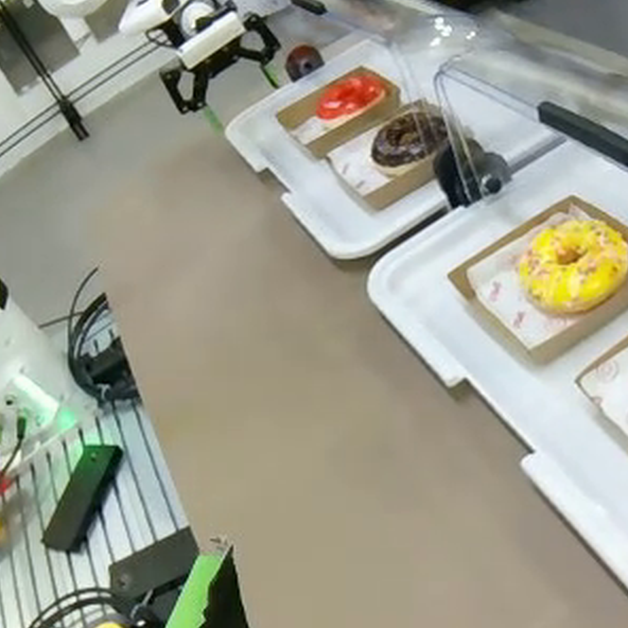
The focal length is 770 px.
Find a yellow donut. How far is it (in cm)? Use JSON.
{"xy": [576, 264], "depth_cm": 61.6}
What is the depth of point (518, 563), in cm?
50.3
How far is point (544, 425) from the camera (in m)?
0.555
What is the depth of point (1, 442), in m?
0.958
